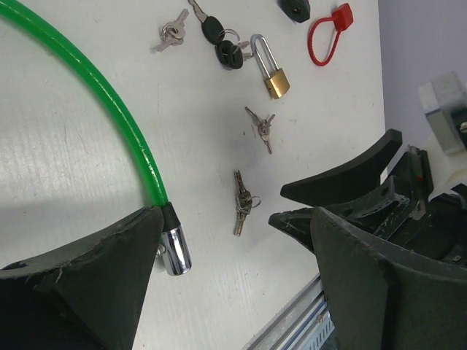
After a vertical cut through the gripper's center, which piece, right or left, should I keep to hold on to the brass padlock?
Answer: right
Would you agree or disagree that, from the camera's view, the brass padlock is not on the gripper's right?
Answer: disagree
